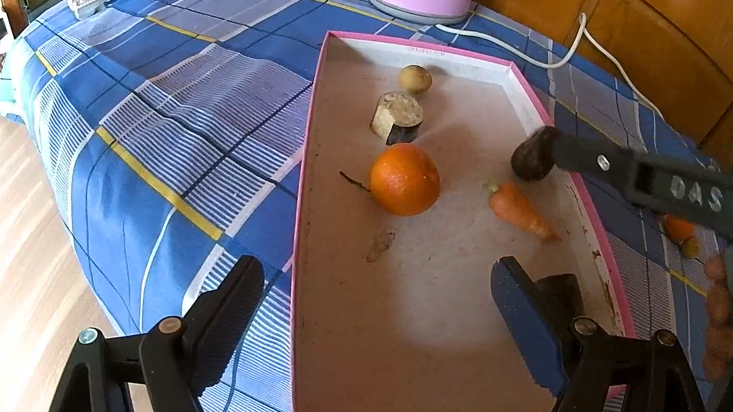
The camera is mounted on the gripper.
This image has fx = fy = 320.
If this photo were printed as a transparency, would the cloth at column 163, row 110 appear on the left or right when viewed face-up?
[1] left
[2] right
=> 1
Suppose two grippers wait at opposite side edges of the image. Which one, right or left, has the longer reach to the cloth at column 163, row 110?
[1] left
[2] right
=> 2
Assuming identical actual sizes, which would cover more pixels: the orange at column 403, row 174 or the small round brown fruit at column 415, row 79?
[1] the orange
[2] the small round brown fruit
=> 1
